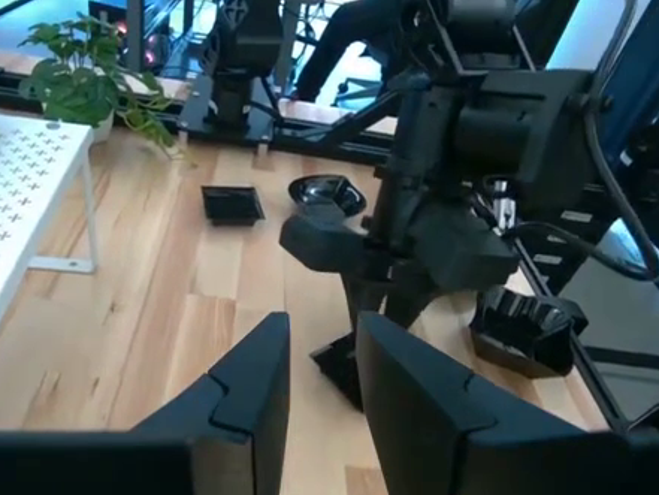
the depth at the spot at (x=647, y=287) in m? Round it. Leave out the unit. 2.16
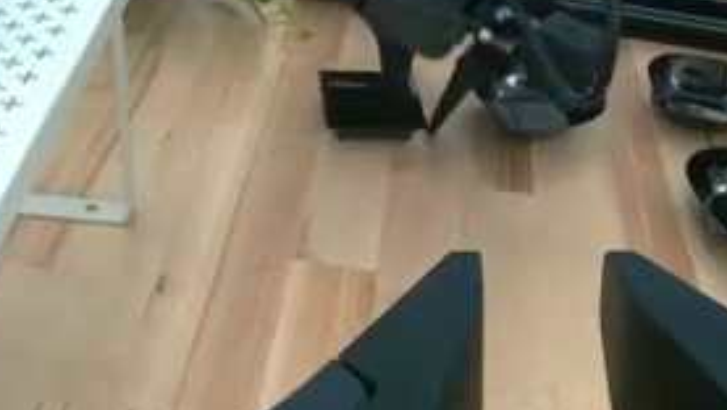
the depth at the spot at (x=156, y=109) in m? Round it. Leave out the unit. 0.53
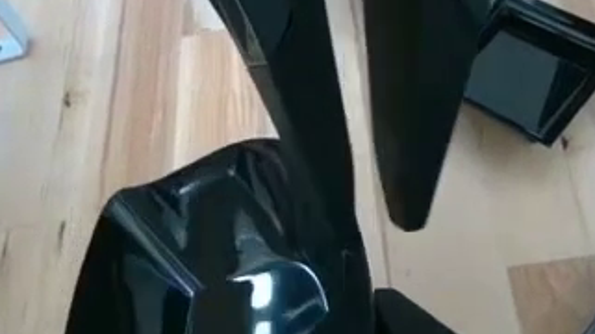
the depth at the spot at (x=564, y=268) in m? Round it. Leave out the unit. 0.21
